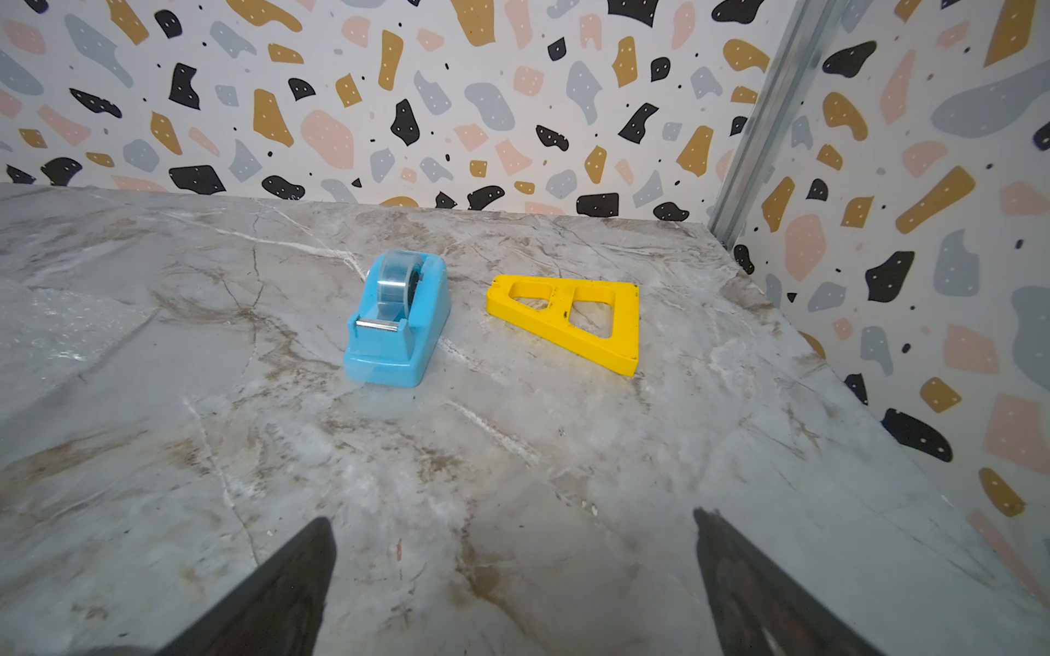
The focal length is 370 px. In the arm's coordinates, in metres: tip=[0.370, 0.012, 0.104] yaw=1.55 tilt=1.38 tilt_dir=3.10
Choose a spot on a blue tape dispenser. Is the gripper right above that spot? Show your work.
Blue tape dispenser: at (395, 324)
Spot straight below the gripper: (502, 648)
Gap right in the picture ≈ -0.072 m
Gap up in the picture ≈ 0.133 m
Picture right, in the arm's axes = (cos(yaw), sin(yaw)) = (cos(1.55), sin(1.55)) = (0.021, 1.000)
Picture up, in the arm's axes = (-sin(yaw), cos(yaw)) = (-1.000, 0.021)
Move = gap right × picture right + gap up × picture up = -0.072 × (0.021, 1.000) + 0.133 × (-1.000, 0.021) = (-0.135, -0.069) m
New position = tip + move = (0.370, 0.012) + (-0.135, -0.069) = (0.235, -0.057) m
Length of the move = √((-0.135)² + (-0.069)²) = 0.152 m
Lined up (within 0.02 m)? 0.152 ≥ 0.02, so no
